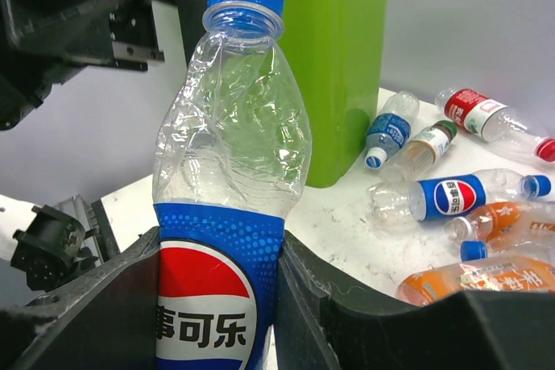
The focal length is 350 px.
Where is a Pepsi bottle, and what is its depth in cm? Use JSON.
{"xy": [443, 197], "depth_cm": 46.4}
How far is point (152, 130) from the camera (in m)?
0.770
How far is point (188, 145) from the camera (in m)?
0.114
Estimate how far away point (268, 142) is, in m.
0.118
